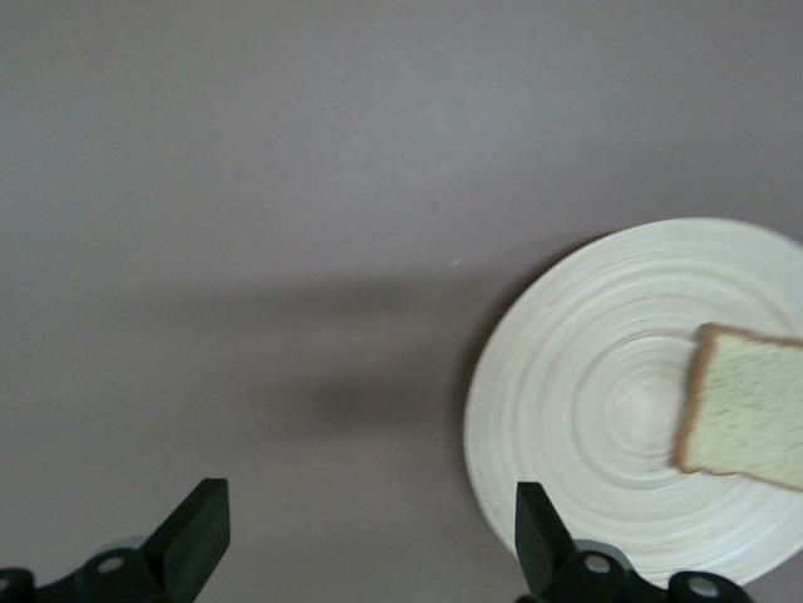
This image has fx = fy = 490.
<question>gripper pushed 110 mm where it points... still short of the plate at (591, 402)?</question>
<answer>Yes.</answer>
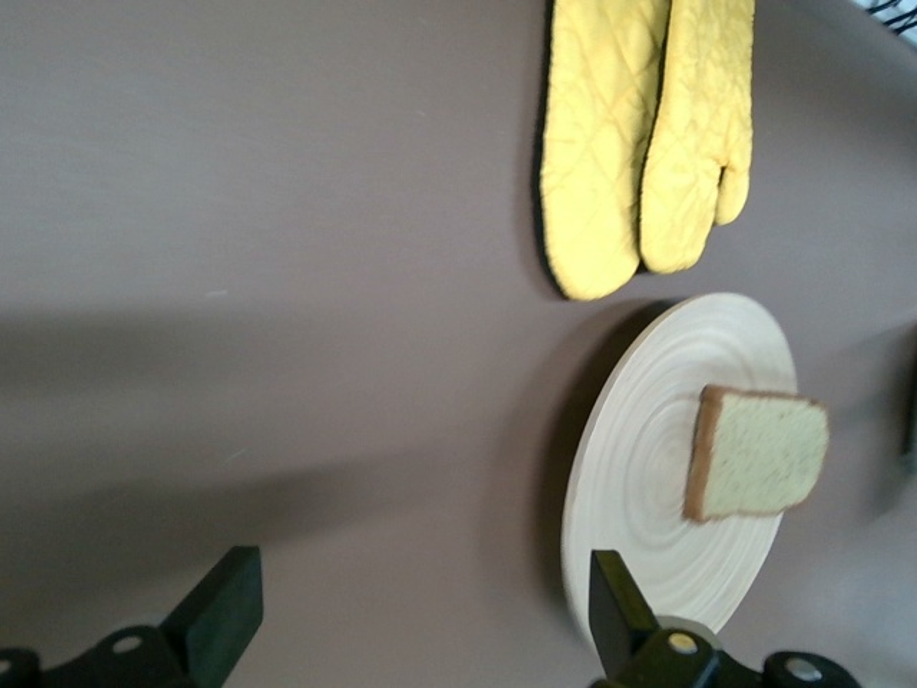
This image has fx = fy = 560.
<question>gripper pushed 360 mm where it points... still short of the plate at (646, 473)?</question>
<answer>No.</answer>
